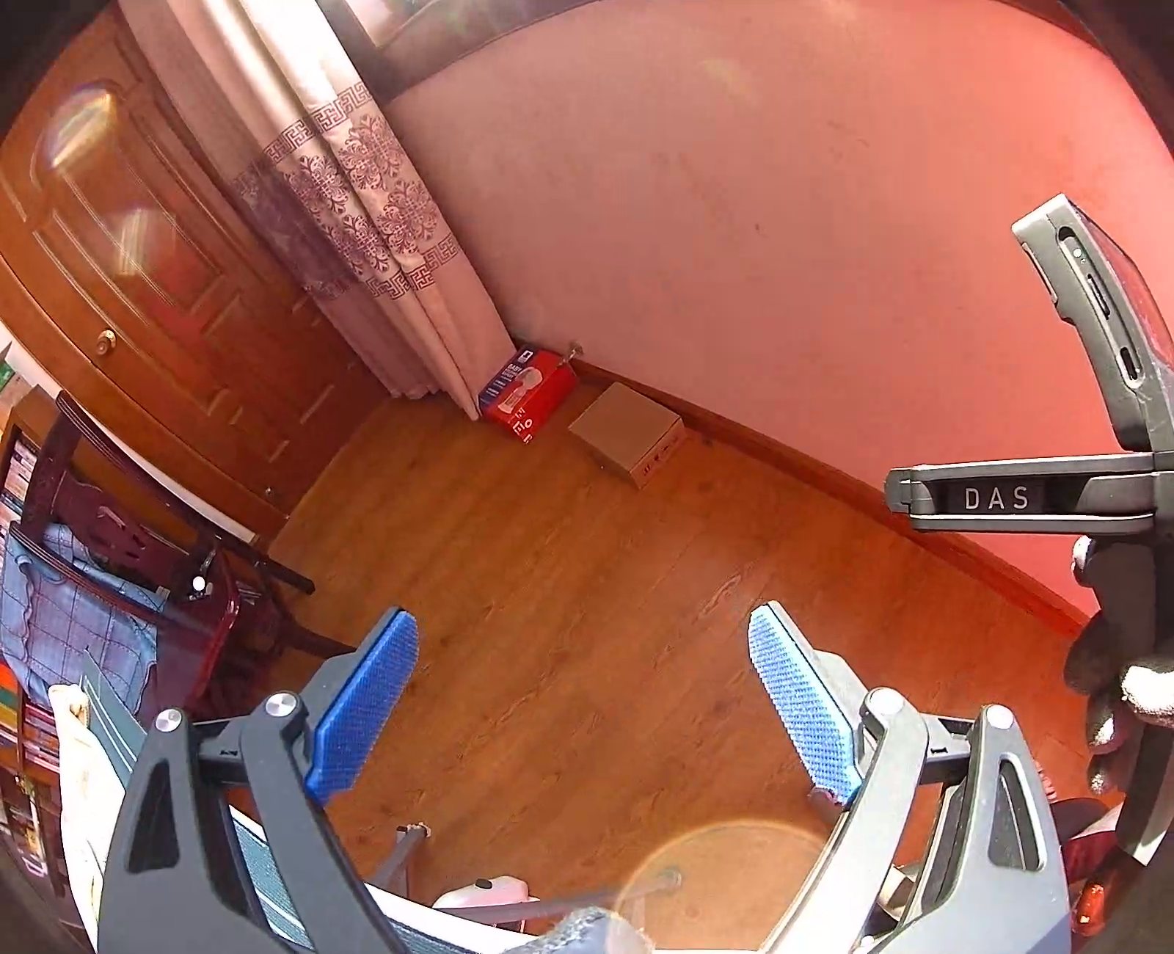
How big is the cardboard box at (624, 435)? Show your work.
Real size ≈ 17.6 cm
Endpoints: (601, 462), (654, 401)
Apparent size = √((654 − 601)² + (462 − 401)²) = 81 px
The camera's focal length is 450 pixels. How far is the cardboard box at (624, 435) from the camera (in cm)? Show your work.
Distance = focal length × real size / apparent size = 450 × 17.6 / 81 = 97.8 cm
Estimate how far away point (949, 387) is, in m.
0.429
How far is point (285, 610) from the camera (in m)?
0.869
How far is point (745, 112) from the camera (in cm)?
33.1
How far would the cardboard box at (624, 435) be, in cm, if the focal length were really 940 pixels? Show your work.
Distance = focal length × real size / apparent size = 940 × 17.6 / 81 = 204.2 cm
